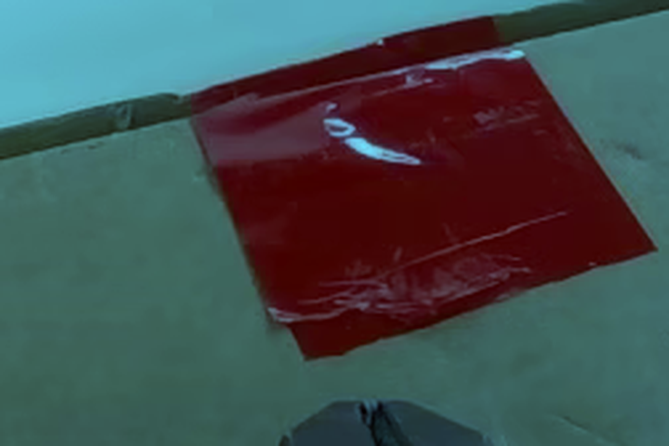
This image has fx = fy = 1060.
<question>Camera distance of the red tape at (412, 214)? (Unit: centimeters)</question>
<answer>12.2 cm.</answer>
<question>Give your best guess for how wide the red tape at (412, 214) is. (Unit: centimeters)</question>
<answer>4.3 cm.</answer>
